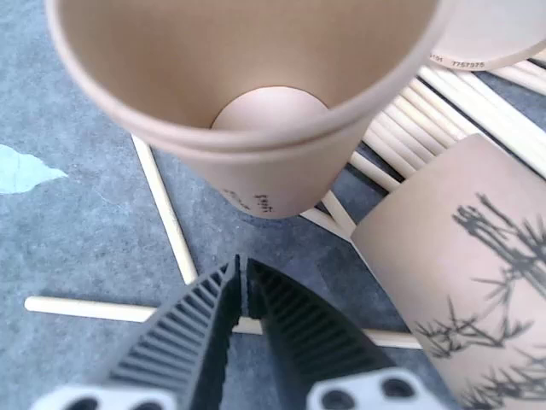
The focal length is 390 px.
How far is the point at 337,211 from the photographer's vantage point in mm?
159

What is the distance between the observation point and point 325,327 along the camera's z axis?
9.3cm

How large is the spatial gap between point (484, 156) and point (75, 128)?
171mm

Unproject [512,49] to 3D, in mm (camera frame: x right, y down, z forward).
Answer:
(93, -58, 146)

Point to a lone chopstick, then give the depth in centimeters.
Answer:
[86, 308], 16.5 centimeters

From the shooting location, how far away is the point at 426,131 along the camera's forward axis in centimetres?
16.7

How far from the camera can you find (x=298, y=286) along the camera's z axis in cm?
11.2

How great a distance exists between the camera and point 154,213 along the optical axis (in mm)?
176

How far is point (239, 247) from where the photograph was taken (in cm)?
16.5

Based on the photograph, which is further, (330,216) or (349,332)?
(330,216)

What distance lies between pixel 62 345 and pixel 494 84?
8.57 inches

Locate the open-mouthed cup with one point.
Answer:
(257, 112)

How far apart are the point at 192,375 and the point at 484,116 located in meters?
0.15

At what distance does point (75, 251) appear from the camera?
176 mm

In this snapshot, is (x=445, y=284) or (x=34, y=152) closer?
(x=445, y=284)

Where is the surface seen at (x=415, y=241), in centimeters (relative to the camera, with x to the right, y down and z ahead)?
(4.0, 1.1, 10.5)

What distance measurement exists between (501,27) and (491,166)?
78 millimetres

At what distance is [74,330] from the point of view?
16.9 cm
